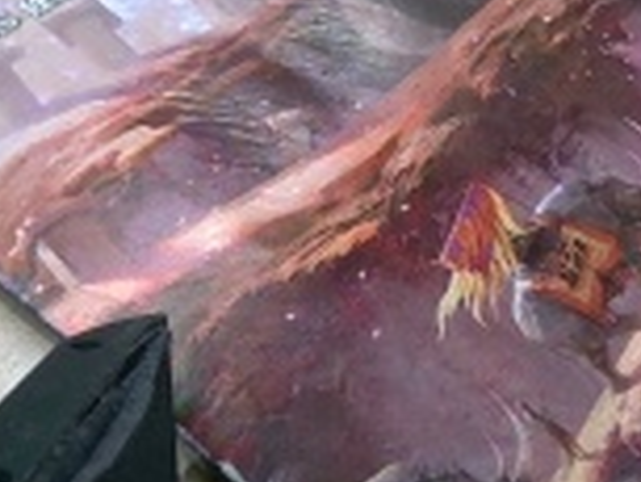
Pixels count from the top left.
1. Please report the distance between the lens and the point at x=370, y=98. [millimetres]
approx. 135 mm
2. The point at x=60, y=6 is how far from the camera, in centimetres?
approx. 14.7 cm
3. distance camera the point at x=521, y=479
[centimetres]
approx. 10.3 cm
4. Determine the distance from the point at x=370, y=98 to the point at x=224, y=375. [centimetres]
approx. 4.8 cm
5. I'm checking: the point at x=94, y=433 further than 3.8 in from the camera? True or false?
false
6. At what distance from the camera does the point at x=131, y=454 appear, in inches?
approx. 3.0 in
